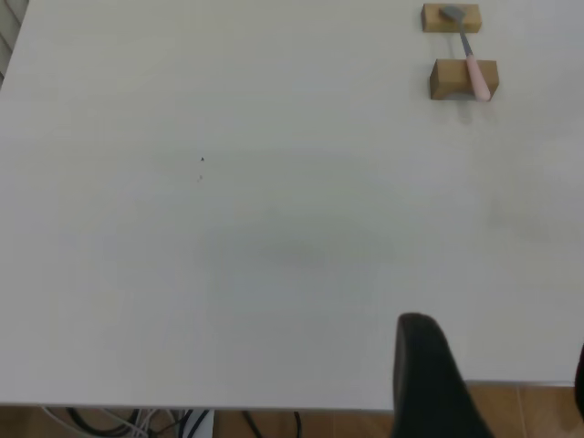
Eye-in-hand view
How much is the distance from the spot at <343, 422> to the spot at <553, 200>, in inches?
About 38.7 in
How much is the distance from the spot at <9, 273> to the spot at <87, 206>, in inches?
About 3.4 in
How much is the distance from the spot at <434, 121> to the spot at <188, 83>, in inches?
About 10.0 in
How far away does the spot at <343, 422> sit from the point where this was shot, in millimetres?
About 1361 mm
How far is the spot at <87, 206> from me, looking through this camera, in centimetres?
About 51.7 cm
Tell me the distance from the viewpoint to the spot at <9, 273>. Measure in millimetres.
About 489 mm
